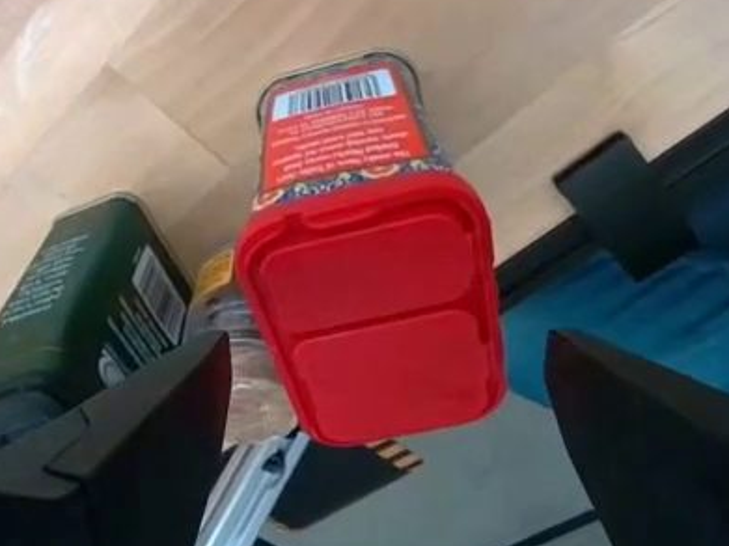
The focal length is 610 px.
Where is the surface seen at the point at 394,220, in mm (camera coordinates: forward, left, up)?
(108, -5, 9)

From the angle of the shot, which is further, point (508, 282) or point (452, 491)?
point (452, 491)

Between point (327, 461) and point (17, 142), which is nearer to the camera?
point (17, 142)

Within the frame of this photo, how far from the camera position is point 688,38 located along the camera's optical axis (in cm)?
17.5

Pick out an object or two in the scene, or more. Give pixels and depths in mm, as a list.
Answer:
- small round jar (217,284): 180 mm
- black boxy spice (77,341): 140 mm
- red boxy spice (368,313): 119 mm

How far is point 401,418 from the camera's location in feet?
0.450

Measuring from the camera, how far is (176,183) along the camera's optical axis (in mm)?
186

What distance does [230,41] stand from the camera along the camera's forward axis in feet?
0.532

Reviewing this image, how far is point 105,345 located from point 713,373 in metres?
0.541

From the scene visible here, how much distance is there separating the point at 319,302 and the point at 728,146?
153 mm

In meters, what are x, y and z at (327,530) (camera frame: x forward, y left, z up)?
(1.648, 0.104, -0.695)

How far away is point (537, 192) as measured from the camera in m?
0.201

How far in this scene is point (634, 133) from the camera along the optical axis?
0.191 metres

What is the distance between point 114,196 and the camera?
186mm

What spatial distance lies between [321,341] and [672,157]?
0.457 ft

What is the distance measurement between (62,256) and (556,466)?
1.574 meters

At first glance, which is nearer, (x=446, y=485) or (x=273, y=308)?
(x=273, y=308)

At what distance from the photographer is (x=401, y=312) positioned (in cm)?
11.9
